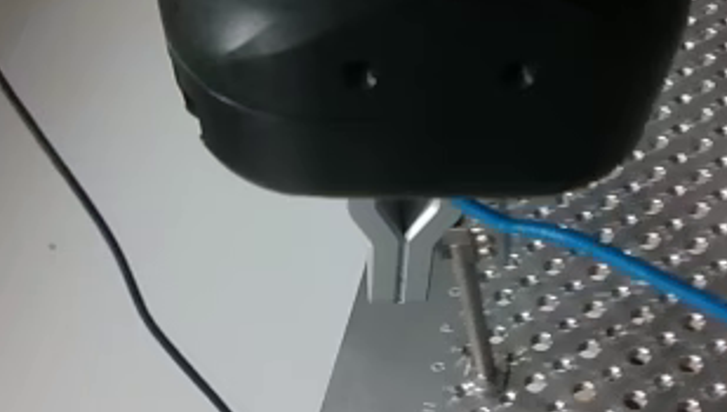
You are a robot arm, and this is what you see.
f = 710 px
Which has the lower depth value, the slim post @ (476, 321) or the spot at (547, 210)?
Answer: slim post @ (476, 321)
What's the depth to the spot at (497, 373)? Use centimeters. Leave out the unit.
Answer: 31.4
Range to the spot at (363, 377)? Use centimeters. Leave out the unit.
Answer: 32.9
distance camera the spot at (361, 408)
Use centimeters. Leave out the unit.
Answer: 32.1
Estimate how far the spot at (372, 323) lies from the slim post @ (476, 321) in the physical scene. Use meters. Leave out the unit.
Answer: 0.085
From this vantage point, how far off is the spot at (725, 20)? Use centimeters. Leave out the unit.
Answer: 40.9
